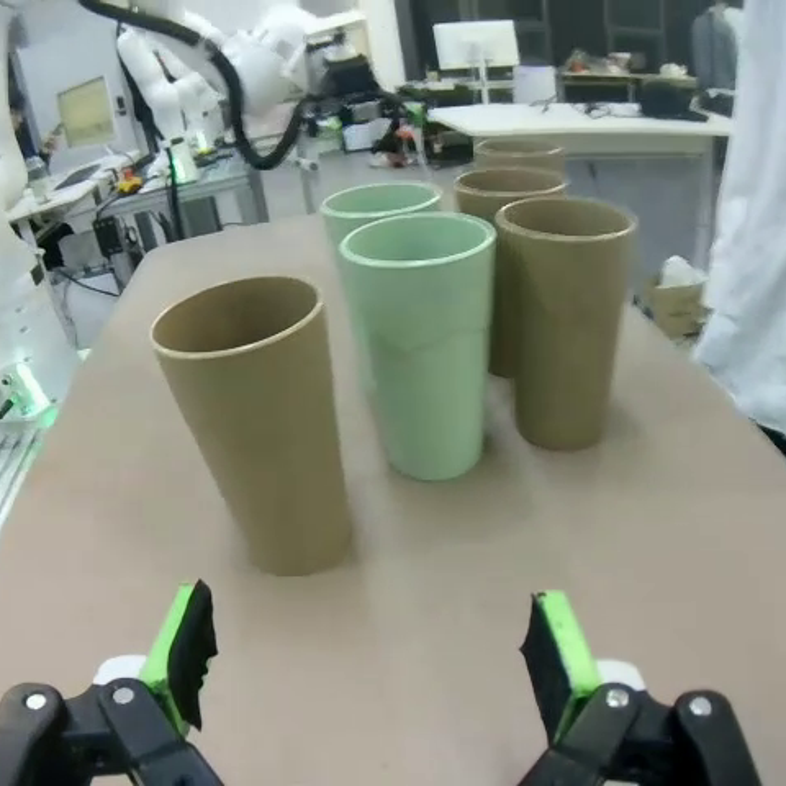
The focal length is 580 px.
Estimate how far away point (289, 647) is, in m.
0.302
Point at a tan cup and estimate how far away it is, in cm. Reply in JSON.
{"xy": [269, 372], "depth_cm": 25.2}
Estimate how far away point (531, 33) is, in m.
4.607
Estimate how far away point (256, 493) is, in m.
0.300
